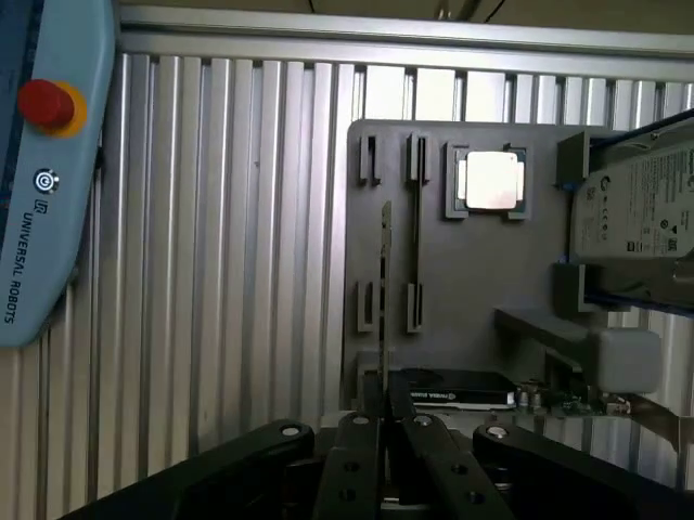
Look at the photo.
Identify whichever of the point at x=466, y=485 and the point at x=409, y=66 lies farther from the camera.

point at x=409, y=66

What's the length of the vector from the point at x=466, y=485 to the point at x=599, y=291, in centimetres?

26.1

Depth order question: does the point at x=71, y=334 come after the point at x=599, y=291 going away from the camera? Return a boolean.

True

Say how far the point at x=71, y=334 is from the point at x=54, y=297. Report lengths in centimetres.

4.6

